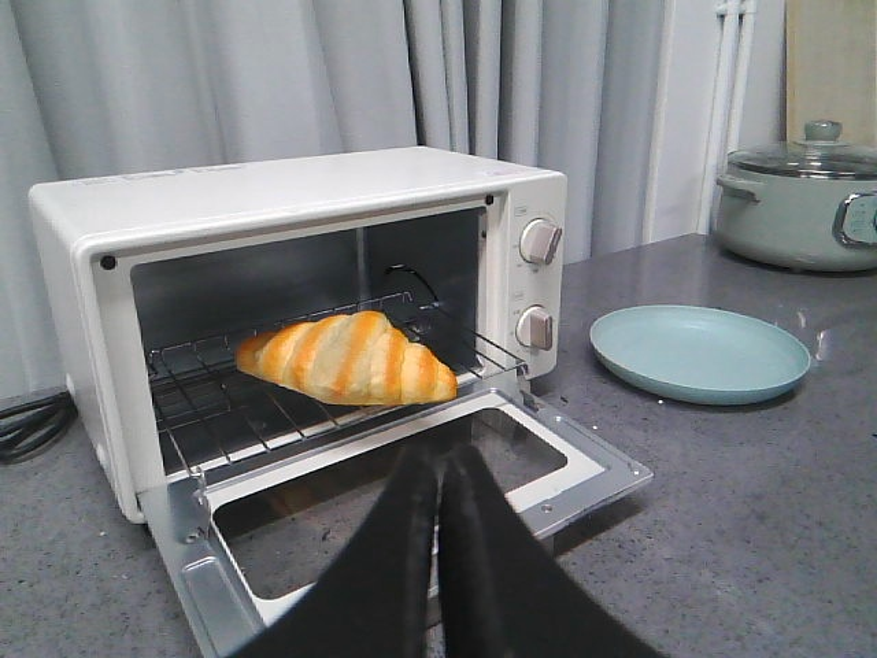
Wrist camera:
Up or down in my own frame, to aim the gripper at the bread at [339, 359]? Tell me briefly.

It's down in the gripper's frame.

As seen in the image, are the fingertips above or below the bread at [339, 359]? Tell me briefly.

The fingertips appear below the bread at [339, 359] in the image.

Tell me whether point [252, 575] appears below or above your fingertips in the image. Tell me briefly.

Point [252, 575] appears below the fingertips in the image.

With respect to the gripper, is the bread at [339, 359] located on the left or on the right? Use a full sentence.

To bring the tool in line with the bread at [339, 359], nudge it left.

